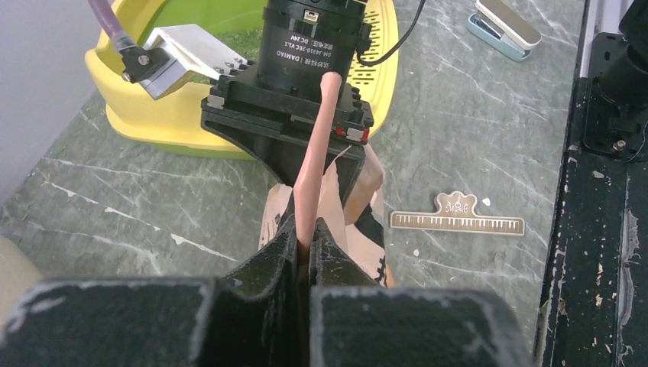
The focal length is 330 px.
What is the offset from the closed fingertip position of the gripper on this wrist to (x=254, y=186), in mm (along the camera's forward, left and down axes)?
(293, 85, -17)

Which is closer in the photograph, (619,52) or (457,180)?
(457,180)

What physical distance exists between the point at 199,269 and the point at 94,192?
0.694ft

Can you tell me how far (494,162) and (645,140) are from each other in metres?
0.169

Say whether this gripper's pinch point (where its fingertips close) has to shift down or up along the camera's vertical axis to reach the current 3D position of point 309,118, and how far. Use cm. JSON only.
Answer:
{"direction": "up", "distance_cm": 5.6}

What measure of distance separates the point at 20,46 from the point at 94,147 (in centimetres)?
15.6

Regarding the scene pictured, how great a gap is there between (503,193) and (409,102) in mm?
175

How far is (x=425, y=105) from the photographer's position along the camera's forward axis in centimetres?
46.1

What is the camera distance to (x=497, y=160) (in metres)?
0.414

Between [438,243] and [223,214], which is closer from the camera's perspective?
[438,243]

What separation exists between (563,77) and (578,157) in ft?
0.418

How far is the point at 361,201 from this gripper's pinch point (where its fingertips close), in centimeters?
6.3

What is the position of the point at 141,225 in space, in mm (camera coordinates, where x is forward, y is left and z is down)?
(439, 243, 53)

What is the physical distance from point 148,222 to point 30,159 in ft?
0.776

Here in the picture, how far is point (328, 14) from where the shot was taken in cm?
17.1

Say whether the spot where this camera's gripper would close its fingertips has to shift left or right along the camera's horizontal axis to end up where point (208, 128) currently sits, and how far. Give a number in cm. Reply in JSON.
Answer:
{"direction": "left", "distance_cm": 6.1}

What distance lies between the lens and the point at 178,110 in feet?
1.155

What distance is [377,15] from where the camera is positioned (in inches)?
16.41

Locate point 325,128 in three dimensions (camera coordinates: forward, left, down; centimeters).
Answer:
(10.6, -0.1, -1.8)

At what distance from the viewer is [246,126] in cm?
19.1

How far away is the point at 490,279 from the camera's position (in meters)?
0.359

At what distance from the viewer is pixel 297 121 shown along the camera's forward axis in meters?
0.197

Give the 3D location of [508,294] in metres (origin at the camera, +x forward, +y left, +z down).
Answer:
(0.351, -0.199, 0.117)

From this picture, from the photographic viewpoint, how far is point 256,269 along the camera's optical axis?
0.089 meters

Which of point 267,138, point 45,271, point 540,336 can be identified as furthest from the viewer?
point 45,271

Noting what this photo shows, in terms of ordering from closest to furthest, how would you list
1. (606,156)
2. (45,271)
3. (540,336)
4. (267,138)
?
1. (267,138)
2. (540,336)
3. (606,156)
4. (45,271)

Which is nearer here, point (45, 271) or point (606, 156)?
point (606, 156)
